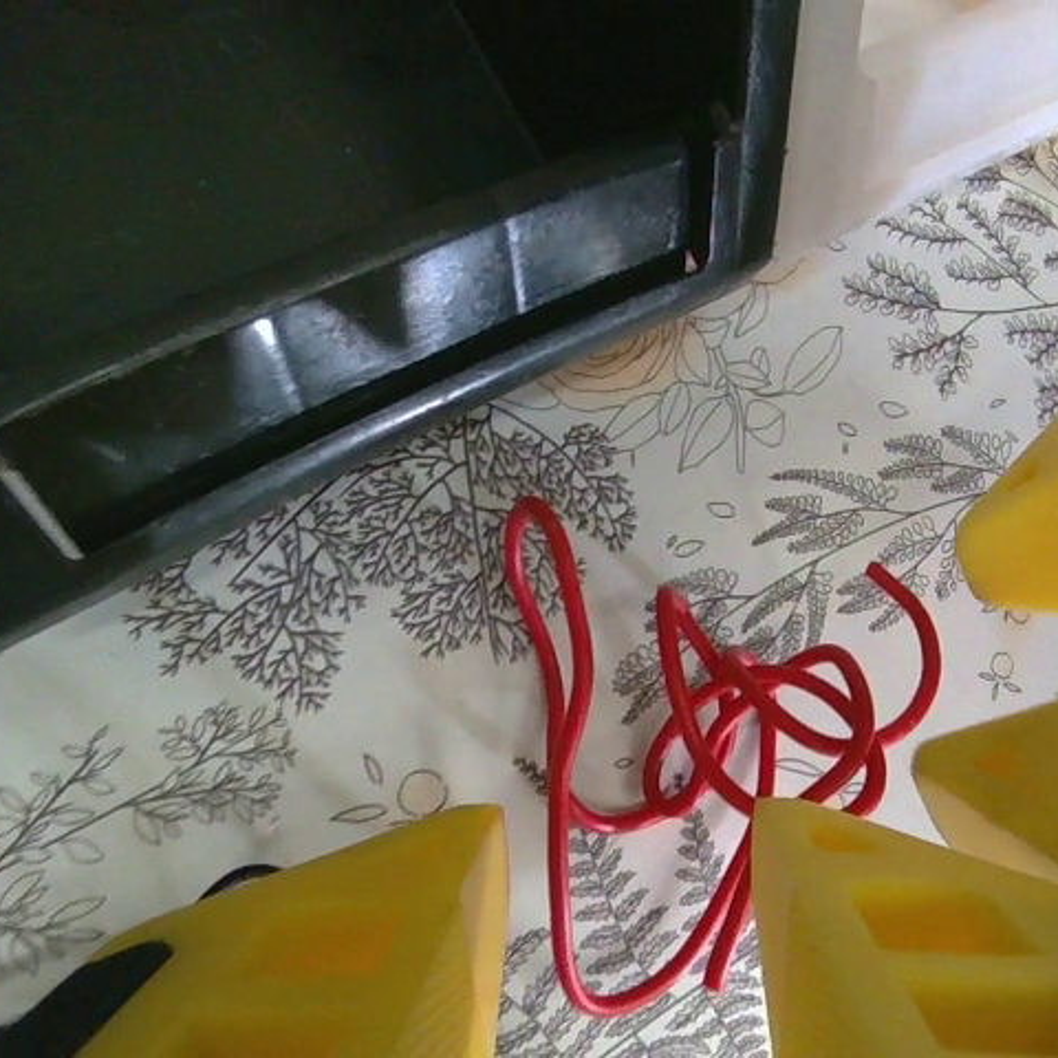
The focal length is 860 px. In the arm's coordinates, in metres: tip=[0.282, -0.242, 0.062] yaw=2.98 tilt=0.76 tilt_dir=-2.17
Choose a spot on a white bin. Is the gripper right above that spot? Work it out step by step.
White bin: at (957, 91)
Spot straight below the gripper: (514, 808)
Error right in the picture ≈ 0.063 m
Error up in the picture ≈ 0.116 m
Picture right, in the arm's axes = (cos(yaw), sin(yaw)) = (cos(2.98), sin(2.98)) = (-0.987, 0.161)
Picture up, in the arm's axes = (-sin(yaw), cos(yaw)) = (-0.161, -0.987)
Move = error right × picture right + error up × picture up = 0.063 × (-0.987, 0.161) + 0.116 × (-0.161, -0.987) = (-0.081, -0.104) m
Target = tip + move = (0.282, -0.242) + (-0.081, -0.104) = (0.201, -0.346) m
Distance to move = √((-0.081)² + (-0.104)²) = 0.132 m
Lined up (within 0.02 m)? 0.132 ≥ 0.02, so no
